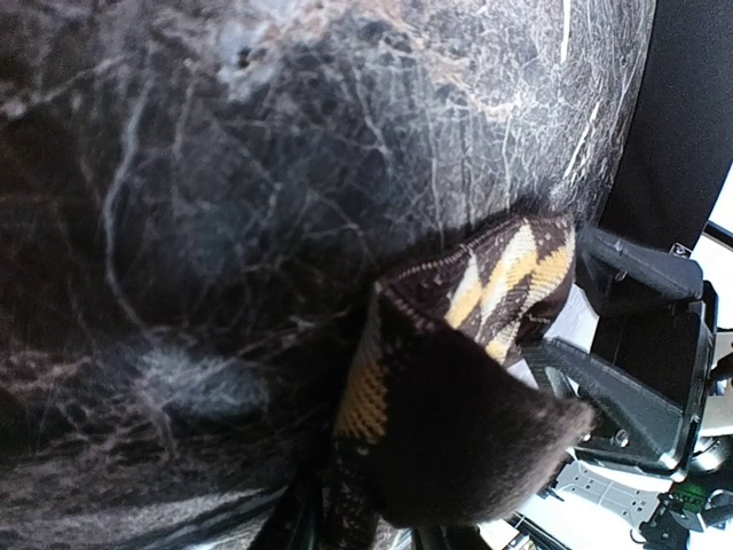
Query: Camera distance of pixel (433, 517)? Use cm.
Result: 5.5 centimeters
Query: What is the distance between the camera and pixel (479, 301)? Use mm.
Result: 96 millimeters
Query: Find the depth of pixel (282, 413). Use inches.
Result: 2.8 inches
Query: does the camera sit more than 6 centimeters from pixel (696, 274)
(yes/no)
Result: yes
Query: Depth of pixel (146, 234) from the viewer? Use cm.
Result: 3.6 centimeters
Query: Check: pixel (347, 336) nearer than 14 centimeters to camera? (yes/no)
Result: yes
